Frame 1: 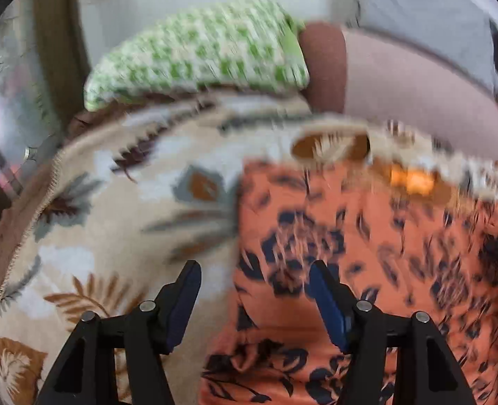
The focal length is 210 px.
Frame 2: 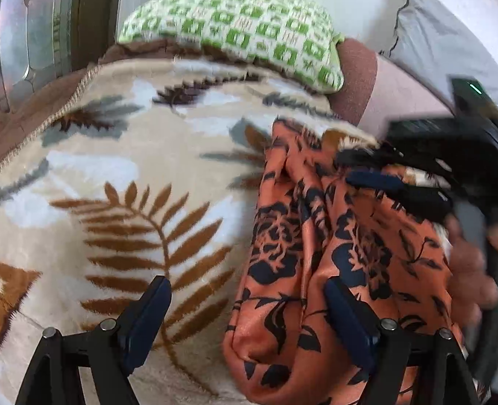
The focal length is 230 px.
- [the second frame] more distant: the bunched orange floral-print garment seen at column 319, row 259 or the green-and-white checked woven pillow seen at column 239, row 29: The green-and-white checked woven pillow
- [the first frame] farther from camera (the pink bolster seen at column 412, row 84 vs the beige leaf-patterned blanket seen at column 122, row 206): The pink bolster
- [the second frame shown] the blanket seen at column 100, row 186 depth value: 0.166 meters
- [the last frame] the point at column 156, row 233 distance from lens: 0.155 meters
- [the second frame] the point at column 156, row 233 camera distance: 0.155 meters
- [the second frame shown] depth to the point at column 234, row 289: 0.144 meters
